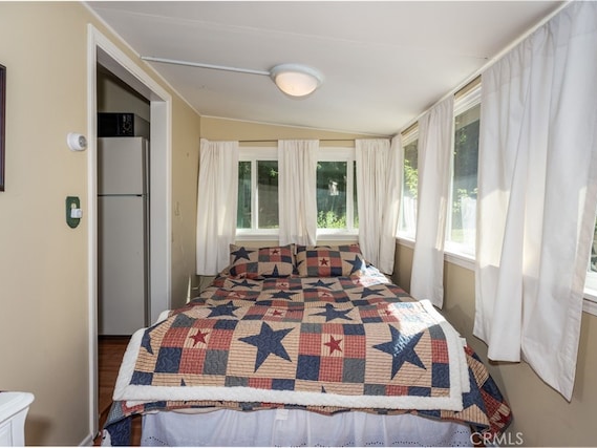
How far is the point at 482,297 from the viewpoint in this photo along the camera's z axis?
1644 millimetres

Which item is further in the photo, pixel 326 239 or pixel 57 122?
pixel 326 239

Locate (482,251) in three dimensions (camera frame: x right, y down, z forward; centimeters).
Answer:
(100, 15, 165)

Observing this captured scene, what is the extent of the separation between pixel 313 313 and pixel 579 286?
3.83ft

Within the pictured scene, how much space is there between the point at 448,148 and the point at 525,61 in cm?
85

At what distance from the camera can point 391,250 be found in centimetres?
330

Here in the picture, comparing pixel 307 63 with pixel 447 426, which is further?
pixel 307 63

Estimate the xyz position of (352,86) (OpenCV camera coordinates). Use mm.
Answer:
(403, -1023, 2300)

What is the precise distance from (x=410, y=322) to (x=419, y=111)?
1.92m

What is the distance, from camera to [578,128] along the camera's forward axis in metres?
1.10

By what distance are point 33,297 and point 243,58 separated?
5.68 feet

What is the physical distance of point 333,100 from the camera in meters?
2.64

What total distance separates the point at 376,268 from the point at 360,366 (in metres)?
2.07

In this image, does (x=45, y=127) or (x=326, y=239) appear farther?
(x=326, y=239)

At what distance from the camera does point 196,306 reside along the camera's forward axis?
197 centimetres

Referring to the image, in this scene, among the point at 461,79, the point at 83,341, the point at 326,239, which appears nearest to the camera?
the point at 83,341

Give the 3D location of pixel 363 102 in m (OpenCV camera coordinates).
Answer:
(0.55, -1.02, 2.59)

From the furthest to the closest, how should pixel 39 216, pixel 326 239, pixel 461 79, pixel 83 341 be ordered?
pixel 326 239 > pixel 461 79 > pixel 83 341 > pixel 39 216

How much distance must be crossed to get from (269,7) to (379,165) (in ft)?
7.61

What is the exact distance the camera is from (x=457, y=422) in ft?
4.73

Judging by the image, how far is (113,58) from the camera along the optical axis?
191 cm

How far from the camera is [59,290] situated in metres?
1.50

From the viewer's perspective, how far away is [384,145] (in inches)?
138
